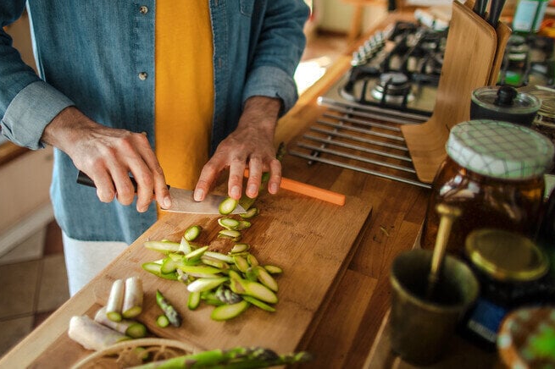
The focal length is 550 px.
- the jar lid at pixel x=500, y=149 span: 9.9 centimetres
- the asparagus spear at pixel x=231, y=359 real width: 1.6 centimetres
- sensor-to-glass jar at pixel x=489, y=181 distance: 53.0 centimetres
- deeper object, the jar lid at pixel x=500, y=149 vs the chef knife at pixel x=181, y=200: the chef knife
